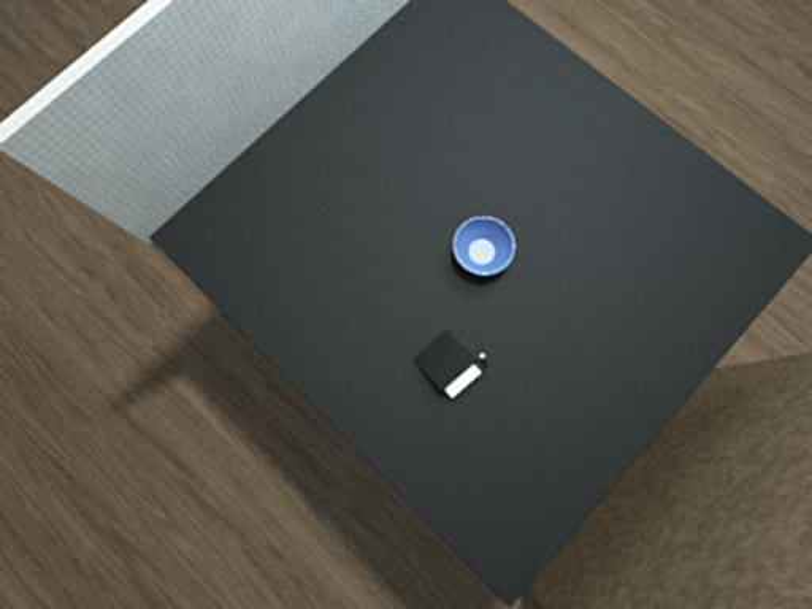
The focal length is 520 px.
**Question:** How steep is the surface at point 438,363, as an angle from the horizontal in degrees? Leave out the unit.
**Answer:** 18

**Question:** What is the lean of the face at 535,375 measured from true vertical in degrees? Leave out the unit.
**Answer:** 90

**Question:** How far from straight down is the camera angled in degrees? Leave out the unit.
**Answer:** 12

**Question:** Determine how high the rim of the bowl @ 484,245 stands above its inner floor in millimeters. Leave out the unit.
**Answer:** 34

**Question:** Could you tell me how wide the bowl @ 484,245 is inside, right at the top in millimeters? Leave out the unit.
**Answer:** 97

